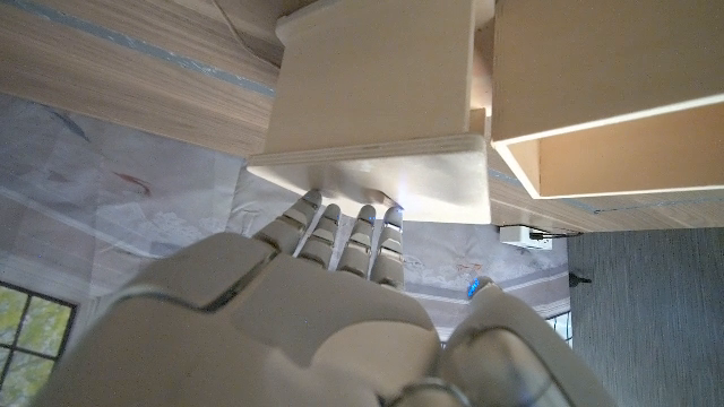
Prompt: Next: depth of the point at (638, 288) minus depth of the point at (72, 219). Measure in cm. Digits only.
Response: 98.1

Prompt: Which is further off, the box near (373, 102) or the point at (93, 288)?
Response: point at (93, 288)

Prompt: Which is further off, the point at (75, 87) or the point at (230, 165)?
Response: point at (230, 165)

